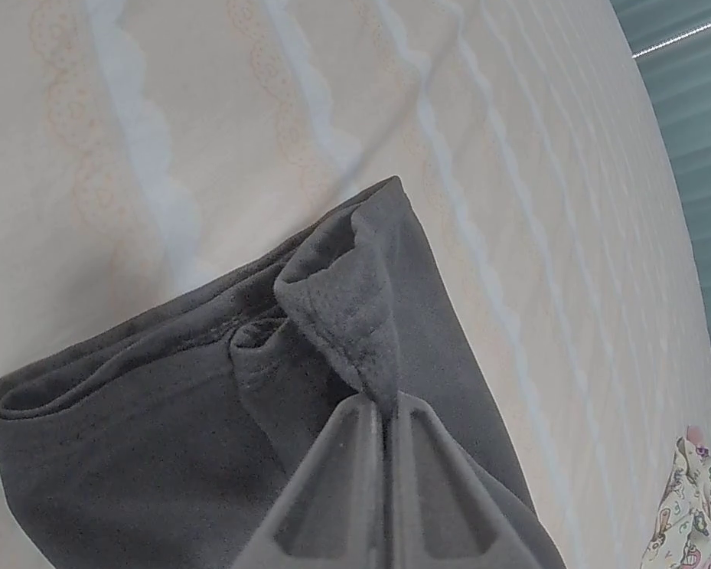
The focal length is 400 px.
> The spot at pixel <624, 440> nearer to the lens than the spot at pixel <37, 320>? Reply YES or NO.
NO
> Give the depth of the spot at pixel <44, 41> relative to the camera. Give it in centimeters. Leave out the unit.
9.2
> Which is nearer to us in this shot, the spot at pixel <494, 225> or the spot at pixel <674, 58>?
spot at pixel <494, 225>
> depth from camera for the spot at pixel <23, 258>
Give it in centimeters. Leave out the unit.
9.4
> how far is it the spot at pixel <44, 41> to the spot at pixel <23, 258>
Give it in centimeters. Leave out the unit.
6.8
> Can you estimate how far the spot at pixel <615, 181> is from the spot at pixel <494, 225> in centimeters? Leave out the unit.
34.3
